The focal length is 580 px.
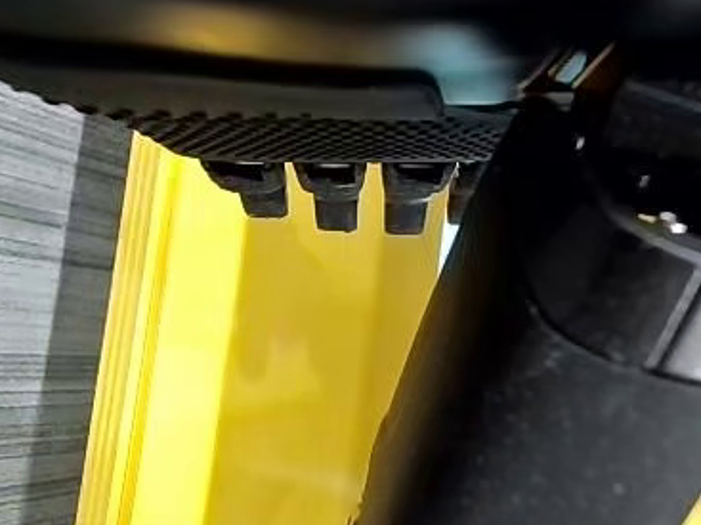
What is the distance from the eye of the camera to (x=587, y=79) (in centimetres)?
6.0

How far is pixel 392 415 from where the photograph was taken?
87 millimetres

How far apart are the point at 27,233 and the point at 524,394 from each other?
2.104ft

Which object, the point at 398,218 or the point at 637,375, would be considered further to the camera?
the point at 398,218

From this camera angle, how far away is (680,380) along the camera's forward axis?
0.192 feet

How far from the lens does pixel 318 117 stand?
0.240ft

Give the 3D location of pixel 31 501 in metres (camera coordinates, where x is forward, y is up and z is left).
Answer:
(0.636, -0.254, 0.337)

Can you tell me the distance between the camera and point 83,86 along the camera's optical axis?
0.063 meters

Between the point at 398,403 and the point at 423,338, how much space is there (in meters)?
0.012

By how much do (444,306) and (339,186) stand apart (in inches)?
3.11

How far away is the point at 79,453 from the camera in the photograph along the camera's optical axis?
2.202ft

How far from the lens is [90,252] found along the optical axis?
658 mm

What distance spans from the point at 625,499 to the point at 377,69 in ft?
0.186

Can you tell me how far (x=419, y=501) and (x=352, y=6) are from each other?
0.060 metres

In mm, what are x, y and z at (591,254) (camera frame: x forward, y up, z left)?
(57, 1, -24)

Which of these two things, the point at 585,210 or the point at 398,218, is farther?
the point at 398,218

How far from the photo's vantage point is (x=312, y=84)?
0.064 meters

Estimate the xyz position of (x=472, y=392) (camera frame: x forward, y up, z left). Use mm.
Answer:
(67, -15, -14)

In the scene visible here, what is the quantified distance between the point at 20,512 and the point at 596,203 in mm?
731

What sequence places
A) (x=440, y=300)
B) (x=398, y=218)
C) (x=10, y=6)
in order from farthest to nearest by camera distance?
(x=398, y=218)
(x=440, y=300)
(x=10, y=6)

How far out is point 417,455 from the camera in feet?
0.247

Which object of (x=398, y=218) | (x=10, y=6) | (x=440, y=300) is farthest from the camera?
(x=398, y=218)
